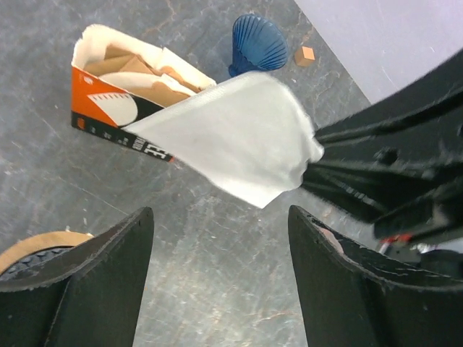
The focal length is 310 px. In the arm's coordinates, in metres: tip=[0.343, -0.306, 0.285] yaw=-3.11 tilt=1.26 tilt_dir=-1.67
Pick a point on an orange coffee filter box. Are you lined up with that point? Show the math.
Orange coffee filter box: pixel (121, 109)
Spot straight below the gripper: (137, 261)
Offset right in the image ≈ -0.043 m
Offset up in the image ≈ 0.144 m
Image right, in the arm's axes = (cos(yaw), sin(yaw)) = (cos(-3.11), sin(-3.11)) = (-1.000, -0.032)
Image up, in the arm's axes = (-sin(yaw), cos(yaw)) = (0.032, -1.000)
Move = offset right * image right + offset up * image up = -0.043 * (-1.000, -0.032) + 0.144 * (0.032, -1.000) = (0.048, -0.143) m
Target = tip + move = (0.343, -0.306) + (0.048, -0.143) = (0.391, -0.449) m
Length of the move = sqrt(0.048^2 + (-0.143)^2) = 0.151 m
Lined up (within 0.02 m)? 0.151 >= 0.02, so no
